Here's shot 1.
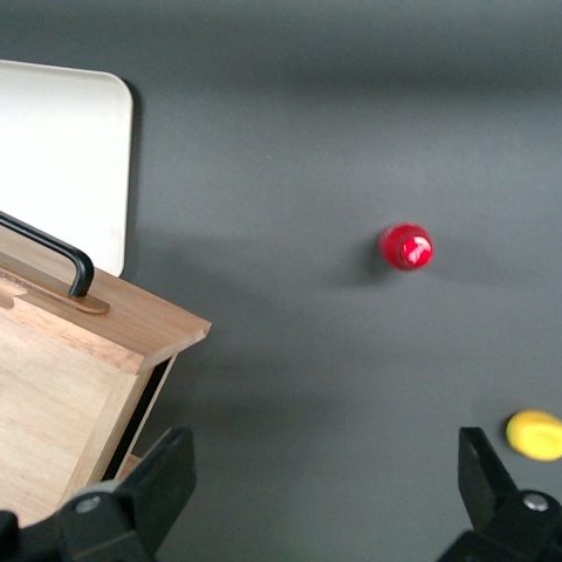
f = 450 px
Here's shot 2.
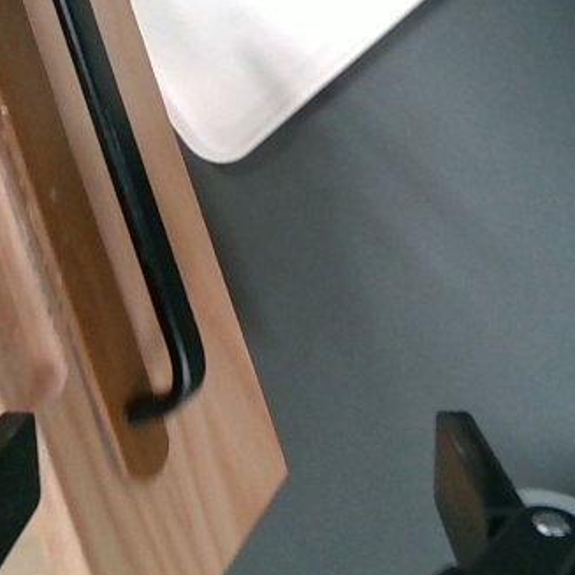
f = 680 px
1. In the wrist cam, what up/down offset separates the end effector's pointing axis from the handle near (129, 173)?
0.051 metres up
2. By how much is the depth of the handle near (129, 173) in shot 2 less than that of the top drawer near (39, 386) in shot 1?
0.172 metres
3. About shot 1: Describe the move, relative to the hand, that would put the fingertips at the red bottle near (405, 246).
0.060 metres to the right / 0.051 metres up / 0.274 metres forward
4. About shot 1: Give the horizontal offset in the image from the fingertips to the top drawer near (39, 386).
0.259 metres to the left
